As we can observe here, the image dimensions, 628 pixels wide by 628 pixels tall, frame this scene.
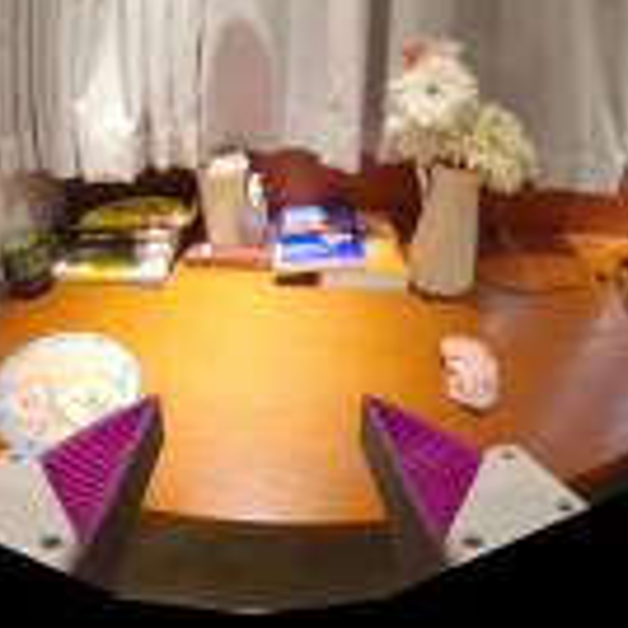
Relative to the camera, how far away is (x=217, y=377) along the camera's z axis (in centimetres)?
50.7

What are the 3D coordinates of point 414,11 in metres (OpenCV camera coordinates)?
(0.173, -0.439, 0.480)

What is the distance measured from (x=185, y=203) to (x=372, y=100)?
1.239 feet

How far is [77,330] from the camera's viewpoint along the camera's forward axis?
0.544 meters

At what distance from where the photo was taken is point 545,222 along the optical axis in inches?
33.25

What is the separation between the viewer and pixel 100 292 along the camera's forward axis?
617mm

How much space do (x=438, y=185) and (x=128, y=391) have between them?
1.714ft

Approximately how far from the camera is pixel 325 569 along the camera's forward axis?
1.021m

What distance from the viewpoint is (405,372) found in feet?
1.745

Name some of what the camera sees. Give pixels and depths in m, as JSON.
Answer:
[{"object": "small pink-and-white computer mouse", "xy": [471, 372], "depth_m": 0.481}, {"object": "orange wooden desk", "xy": [269, 377], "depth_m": 0.514}]

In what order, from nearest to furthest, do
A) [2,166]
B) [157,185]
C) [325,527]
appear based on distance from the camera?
[325,527], [2,166], [157,185]

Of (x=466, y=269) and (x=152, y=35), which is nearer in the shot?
(x=152, y=35)

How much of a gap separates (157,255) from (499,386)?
0.567m

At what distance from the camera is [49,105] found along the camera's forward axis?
461 mm

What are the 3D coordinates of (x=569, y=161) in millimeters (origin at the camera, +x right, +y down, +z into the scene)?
(486, -248, 609)

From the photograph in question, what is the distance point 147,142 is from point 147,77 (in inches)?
3.94

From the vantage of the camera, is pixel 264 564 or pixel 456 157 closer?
pixel 456 157

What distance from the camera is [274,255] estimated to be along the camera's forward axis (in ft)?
2.158
